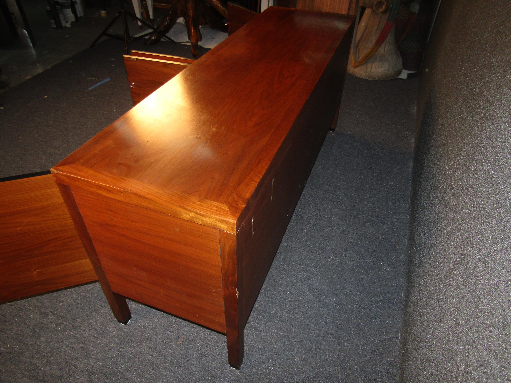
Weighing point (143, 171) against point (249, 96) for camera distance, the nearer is point (143, 171).
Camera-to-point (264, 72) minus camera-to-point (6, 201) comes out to 0.2 metres.
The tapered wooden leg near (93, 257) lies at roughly 1.2 metres from the camera.
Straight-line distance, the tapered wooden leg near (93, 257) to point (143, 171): 0.3 metres.
